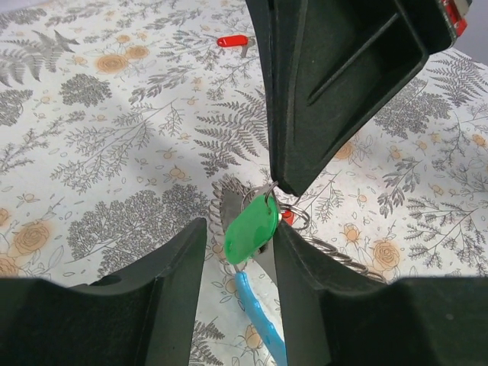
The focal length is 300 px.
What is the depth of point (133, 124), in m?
0.344
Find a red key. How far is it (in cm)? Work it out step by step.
Position in the image: (231, 41)
Edge pixels: (216, 42), (248, 39)
Size in pixels = sqrt((248 - 216)**2 + (42 - 39)**2) = 32 px
Physical size ~ 4.9 cm
Distance from the camera = focal length * physical size / size in pixels = 300 * 4.9 / 32 = 45.9 cm
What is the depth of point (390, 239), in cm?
30.6
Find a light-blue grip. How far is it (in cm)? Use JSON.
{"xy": [273, 342], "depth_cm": 22.5}
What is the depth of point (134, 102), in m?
0.363
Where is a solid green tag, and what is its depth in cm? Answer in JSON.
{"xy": [252, 230], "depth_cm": 13.7}
